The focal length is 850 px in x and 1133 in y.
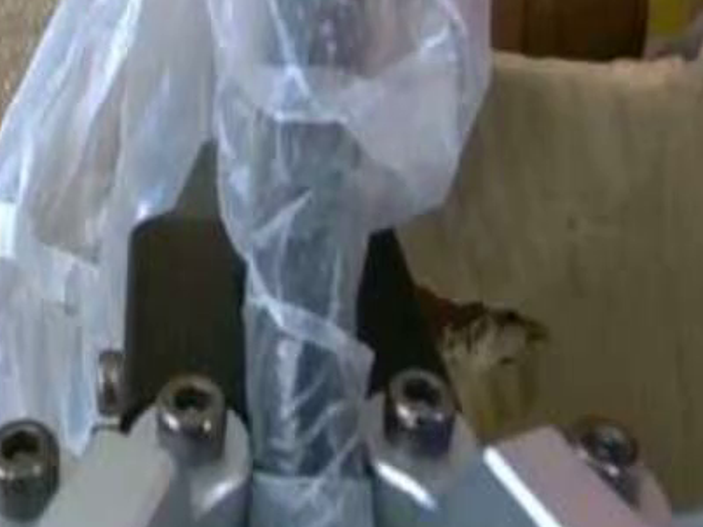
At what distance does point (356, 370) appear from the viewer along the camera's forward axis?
0.352 ft

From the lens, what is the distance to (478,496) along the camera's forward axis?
94 millimetres

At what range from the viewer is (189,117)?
137 mm

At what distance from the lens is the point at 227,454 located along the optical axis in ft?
0.324

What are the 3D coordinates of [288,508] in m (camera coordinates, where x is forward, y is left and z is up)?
(0.102, 0.008, -0.021)

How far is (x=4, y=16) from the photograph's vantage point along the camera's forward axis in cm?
38.0

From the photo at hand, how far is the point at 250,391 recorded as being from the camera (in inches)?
4.18

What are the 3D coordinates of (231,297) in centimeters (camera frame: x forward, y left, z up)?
(11.6, 1.6, -0.3)

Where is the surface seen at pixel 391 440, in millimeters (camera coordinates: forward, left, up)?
(106, -4, -16)

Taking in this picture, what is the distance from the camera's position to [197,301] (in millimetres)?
115

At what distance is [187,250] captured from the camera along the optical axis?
0.121 metres

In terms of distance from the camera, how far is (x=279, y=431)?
0.103 metres

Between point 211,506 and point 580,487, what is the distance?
1.48 inches
